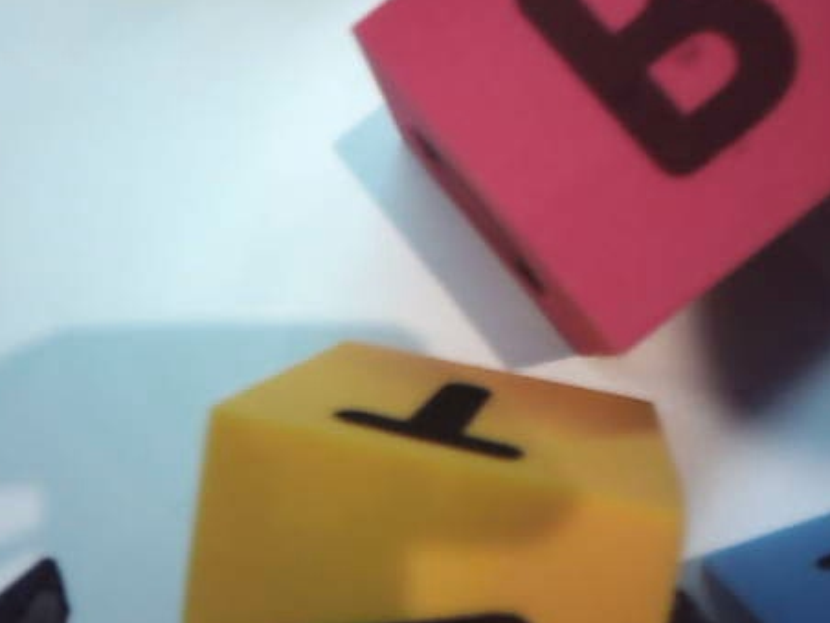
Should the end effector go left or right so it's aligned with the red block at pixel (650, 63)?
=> Right.
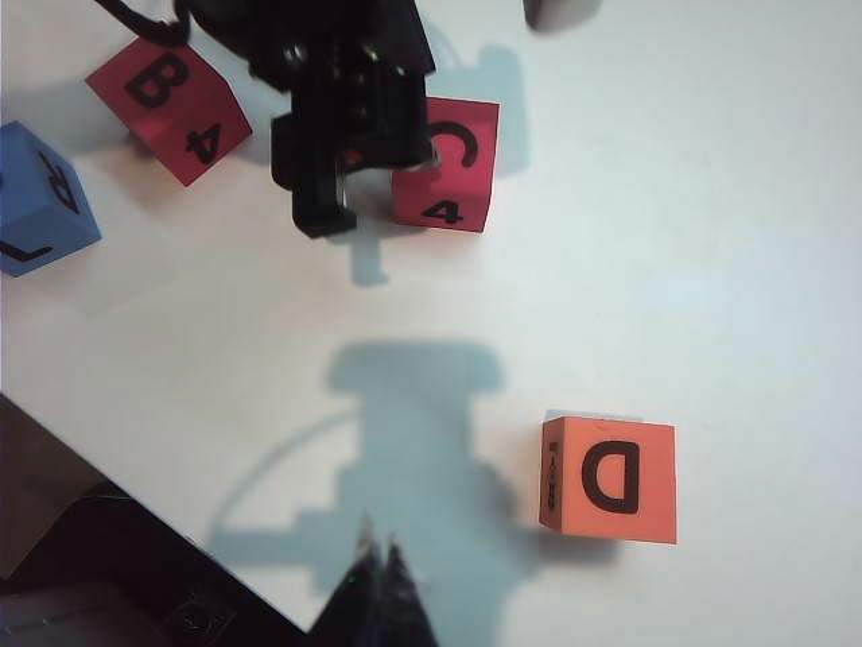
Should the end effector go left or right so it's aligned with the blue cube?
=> Left.
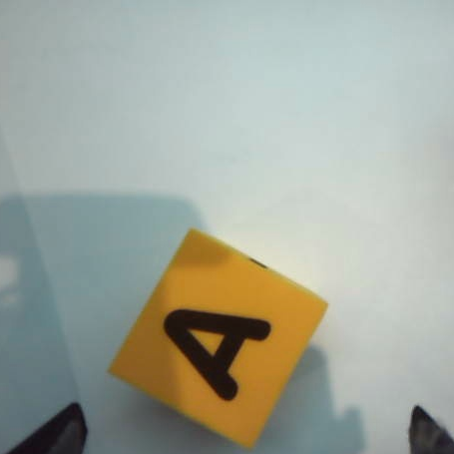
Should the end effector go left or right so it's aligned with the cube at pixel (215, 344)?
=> Left.
